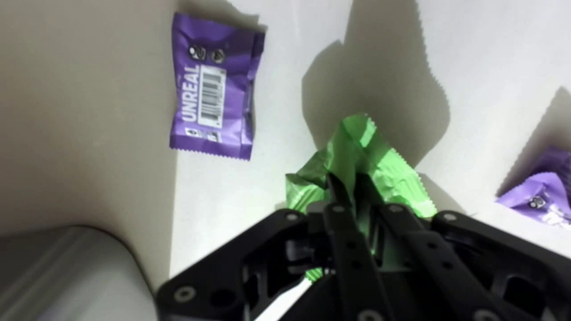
If the image is revealed gradually from the bottom up, which of the green sachet at (357,152) or the purple packet at (217,49) appears first? -> the green sachet
Suppose the image is rotated so its left edge becomes the top edge. Would the green sachet at (357,152) be below or above the purple packet at (217,49)? -> below
From the camera's perspective, is 'to the left of the green sachet at (357,152)' a wrong description of where the purple packet at (217,49) is? -> no
Reading the image from its top edge downward, does the purple packet at (217,49) come before the green sachet at (357,152)? -> yes
